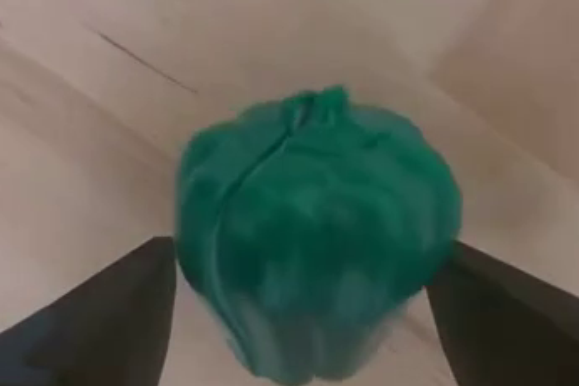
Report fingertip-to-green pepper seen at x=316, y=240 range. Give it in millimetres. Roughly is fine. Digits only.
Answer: 25
